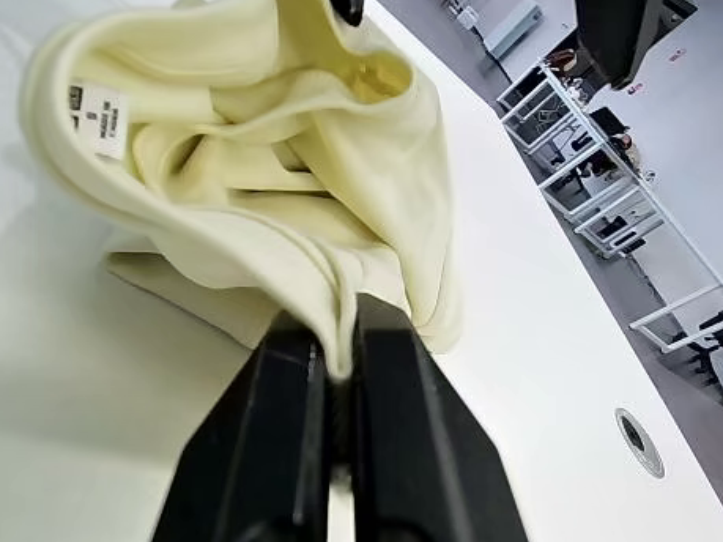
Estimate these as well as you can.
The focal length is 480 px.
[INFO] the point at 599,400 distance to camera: 0.401 m
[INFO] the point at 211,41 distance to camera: 0.109 m
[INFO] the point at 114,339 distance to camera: 0.142 m
